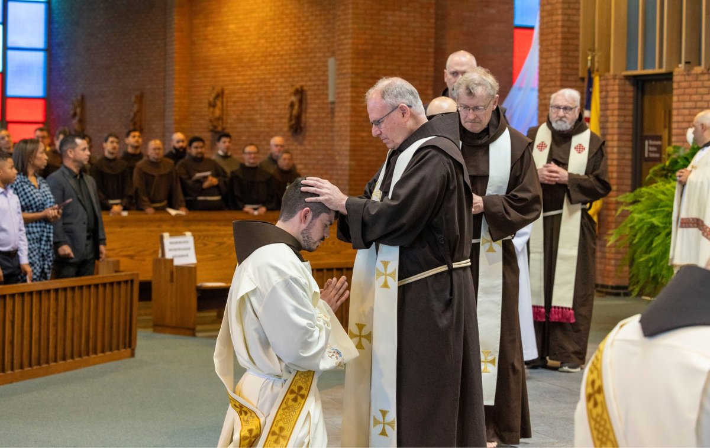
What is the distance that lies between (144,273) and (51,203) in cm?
184

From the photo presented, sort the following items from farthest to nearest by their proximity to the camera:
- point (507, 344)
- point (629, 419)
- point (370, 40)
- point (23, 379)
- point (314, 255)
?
point (370, 40), point (314, 255), point (23, 379), point (507, 344), point (629, 419)

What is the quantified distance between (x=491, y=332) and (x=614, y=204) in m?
6.39

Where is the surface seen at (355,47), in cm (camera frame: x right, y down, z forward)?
(0, -277, 1264)

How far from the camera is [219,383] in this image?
5688 mm

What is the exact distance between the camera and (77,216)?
682cm

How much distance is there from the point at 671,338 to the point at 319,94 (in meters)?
12.4

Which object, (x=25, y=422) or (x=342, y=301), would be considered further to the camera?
(x=25, y=422)

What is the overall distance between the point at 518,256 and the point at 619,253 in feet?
18.0

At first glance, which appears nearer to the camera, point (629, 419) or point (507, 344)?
point (629, 419)

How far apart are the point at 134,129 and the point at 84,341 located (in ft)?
36.4

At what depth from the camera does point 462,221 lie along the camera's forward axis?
3199 mm

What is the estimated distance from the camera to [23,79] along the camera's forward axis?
712 inches

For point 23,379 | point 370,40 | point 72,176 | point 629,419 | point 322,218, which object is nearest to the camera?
point 629,419

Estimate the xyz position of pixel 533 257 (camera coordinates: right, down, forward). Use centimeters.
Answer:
(134, 25, 602)

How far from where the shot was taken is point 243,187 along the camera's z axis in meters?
11.5

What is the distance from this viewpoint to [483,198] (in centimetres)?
410

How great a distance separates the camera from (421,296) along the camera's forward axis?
3135 mm

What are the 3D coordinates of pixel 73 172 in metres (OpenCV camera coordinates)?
(-2.40, -0.44, 6.86)

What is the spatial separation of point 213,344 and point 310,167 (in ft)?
23.1

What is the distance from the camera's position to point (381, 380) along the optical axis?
10.4 ft

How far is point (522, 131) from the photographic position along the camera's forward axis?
39.9ft

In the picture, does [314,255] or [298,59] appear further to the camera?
[298,59]
